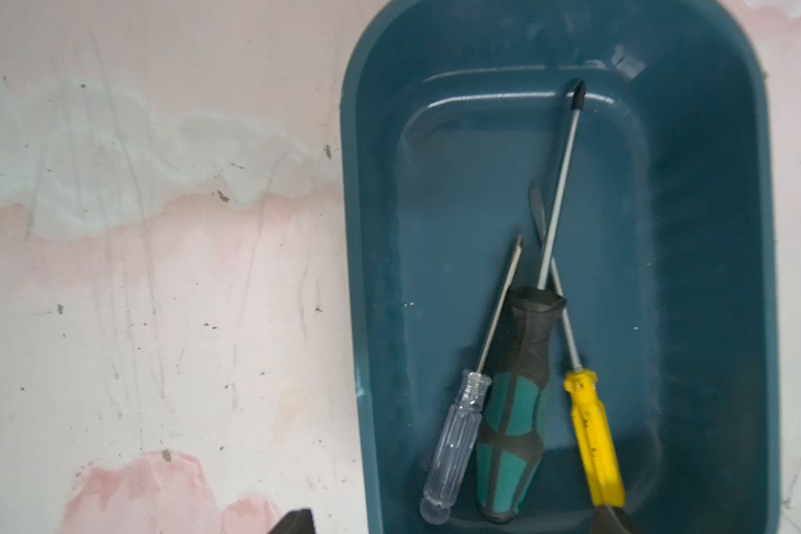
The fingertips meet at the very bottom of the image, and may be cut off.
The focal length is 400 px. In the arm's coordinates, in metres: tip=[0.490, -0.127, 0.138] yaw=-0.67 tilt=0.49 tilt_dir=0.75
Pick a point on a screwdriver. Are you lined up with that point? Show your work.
Screwdriver: at (462, 421)
Spot straight below the gripper: (436, 413)
Error right in the picture ≈ 0.013 m
Error up in the picture ≈ -0.002 m
Picture right, in the arm's axes = (cos(yaw), sin(yaw)) = (cos(-0.67), sin(-0.67)) = (0.784, -0.621)
Picture up, in the arm's axes = (-sin(yaw), cos(yaw)) = (0.621, 0.784)
Move = error right · picture right + error up · picture up = 0.013 · (0.784, -0.621) + (-0.002) · (0.621, 0.784) = (0.009, -0.010) m
Target = tip + move = (0.490, -0.127) + (0.009, -0.010) = (0.499, -0.137) m
Distance to move = √(0.009² + (-0.010)²) = 0.013 m
Lined up (within 0.02 m)? 0.013 < 0.02, so yes
